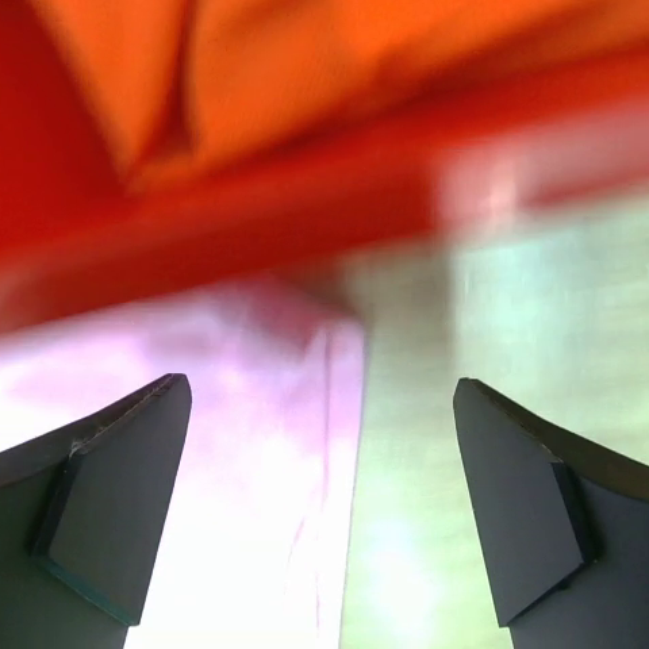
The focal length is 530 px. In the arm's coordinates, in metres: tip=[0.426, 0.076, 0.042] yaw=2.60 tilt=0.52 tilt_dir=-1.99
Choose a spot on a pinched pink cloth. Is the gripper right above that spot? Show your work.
Pinched pink cloth: pixel (252, 557)
Where the gripper would land: (325, 349)
Offset right in the picture ~ -0.030 m
Offset up in the picture ~ -0.095 m
Picture right, in the arm's axes = (cos(yaw), sin(yaw)) = (cos(2.60), sin(2.60)) = (-0.857, 0.516)
Picture up, in the arm's axes = (-sin(yaw), cos(yaw)) = (-0.516, -0.857)
Move = offset right * picture right + offset up * picture up = -0.030 * (-0.857, 0.516) + (-0.095) * (-0.516, -0.857) = (0.075, 0.066) m
New position = tip + move = (0.426, 0.076) + (0.075, 0.066) = (0.501, 0.142) m
Length of the move = sqrt(0.075**2 + 0.066**2) = 0.100 m
Lined up (within 0.02 m)? 0.100 >= 0.02, so no
